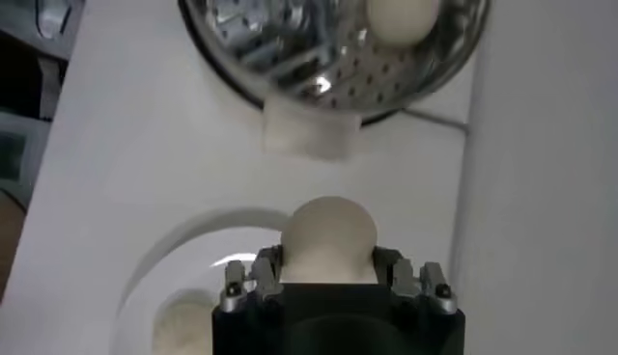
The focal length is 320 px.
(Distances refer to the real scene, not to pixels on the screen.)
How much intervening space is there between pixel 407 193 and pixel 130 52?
0.450 m

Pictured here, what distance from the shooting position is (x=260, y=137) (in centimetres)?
45.6

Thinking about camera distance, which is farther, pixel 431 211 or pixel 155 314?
pixel 431 211

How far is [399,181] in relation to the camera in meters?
0.506

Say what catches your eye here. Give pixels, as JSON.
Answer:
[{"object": "bun", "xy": [328, 236]}]

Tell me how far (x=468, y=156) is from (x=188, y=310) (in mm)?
492

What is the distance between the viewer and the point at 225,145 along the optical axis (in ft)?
1.454

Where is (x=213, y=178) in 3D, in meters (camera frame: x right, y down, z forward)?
(-0.136, 0.000, 0.436)

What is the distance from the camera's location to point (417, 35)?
32.6cm

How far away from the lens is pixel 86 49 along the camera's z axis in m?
0.408

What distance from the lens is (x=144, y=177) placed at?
415 millimetres

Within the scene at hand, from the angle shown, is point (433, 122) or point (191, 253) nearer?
point (191, 253)

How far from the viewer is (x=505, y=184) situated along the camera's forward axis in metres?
0.484

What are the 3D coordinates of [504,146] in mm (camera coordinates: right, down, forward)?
(307, -52, 503)

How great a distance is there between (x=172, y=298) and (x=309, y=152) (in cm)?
28.0

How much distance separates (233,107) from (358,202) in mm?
233

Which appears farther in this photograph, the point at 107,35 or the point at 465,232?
the point at 465,232

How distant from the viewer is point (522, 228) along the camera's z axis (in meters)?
0.441
